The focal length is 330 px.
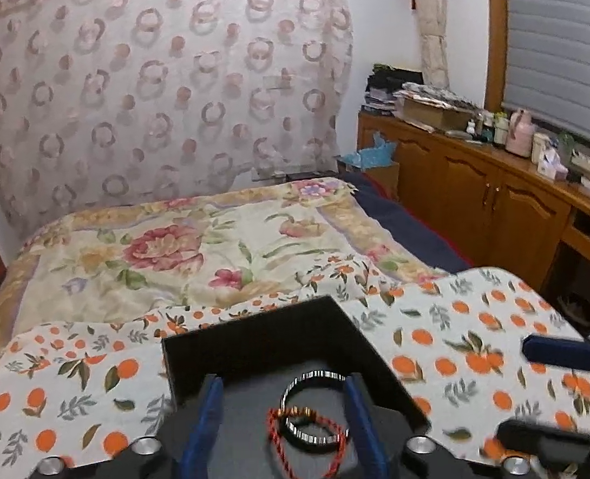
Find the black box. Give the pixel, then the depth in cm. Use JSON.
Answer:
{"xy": [198, 359], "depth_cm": 21.7}

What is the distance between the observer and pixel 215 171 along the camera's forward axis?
2007mm

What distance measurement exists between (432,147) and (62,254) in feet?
5.692

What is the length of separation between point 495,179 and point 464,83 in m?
0.850

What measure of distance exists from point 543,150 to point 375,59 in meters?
1.295

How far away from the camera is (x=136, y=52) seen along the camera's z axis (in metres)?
1.497

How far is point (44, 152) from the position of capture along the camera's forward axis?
1487mm

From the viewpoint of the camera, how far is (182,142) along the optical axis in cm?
184.2

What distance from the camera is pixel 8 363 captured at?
28.9 centimetres

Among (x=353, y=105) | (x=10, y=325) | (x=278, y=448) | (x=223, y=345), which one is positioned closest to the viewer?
(x=278, y=448)

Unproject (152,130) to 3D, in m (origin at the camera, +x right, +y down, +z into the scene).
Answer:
(-0.801, -0.659, 1.737)

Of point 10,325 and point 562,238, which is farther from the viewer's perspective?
point 562,238

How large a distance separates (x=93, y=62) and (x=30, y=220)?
3.346 feet

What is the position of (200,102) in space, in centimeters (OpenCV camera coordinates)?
(-53.3, -81.9, 178.0)

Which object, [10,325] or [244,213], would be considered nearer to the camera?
[10,325]

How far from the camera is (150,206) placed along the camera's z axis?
4.095ft

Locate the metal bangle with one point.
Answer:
(312, 410)

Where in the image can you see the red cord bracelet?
(341, 450)

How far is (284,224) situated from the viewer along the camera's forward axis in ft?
3.698

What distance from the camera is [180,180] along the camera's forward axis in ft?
6.375
